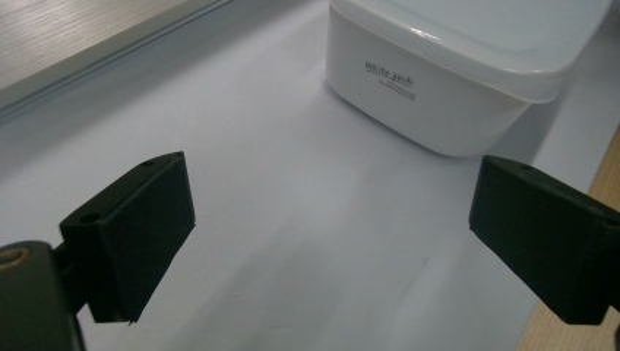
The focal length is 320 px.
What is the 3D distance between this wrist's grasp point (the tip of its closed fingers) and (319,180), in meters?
0.049

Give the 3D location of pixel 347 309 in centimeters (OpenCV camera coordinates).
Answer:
(1.5, 5.4, 12.7)

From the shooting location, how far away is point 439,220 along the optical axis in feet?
0.496

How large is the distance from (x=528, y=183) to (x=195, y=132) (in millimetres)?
153

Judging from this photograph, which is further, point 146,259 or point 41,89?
point 41,89

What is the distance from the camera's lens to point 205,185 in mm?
156

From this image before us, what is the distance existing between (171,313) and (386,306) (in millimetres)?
86

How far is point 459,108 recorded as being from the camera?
139 mm

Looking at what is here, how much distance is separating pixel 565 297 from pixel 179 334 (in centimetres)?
12.3

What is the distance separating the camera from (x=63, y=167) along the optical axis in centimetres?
15.8

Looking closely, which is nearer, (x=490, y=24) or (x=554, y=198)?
(x=554, y=198)

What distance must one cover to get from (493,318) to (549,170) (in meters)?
0.092

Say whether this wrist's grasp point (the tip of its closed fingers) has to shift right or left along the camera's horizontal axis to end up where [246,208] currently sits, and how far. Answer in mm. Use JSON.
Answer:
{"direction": "left", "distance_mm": 40}

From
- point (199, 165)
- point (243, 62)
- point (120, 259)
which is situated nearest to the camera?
point (120, 259)

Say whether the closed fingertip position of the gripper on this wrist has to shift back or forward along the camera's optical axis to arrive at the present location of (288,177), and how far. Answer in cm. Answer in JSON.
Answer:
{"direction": "forward", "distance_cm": 4.9}

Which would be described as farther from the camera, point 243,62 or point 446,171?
point 243,62

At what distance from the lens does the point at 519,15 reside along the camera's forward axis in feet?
0.432

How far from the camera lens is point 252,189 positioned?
15.6 cm

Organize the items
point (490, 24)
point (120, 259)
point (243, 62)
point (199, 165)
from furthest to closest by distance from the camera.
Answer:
point (243, 62)
point (199, 165)
point (490, 24)
point (120, 259)

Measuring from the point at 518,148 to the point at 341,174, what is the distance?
103mm

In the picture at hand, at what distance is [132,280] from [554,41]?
164mm

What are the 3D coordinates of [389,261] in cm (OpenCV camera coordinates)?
(3.5, 3.7, 13.9)

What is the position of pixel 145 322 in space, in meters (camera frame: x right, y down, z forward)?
(-0.064, 0.057, 0.122)

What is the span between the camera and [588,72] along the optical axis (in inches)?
8.57

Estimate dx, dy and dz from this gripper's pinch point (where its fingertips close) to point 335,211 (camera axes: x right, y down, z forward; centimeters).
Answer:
(0.2, 1.5, 4.0)

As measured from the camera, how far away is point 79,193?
5.92 inches

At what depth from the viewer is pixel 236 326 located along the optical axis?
123 millimetres
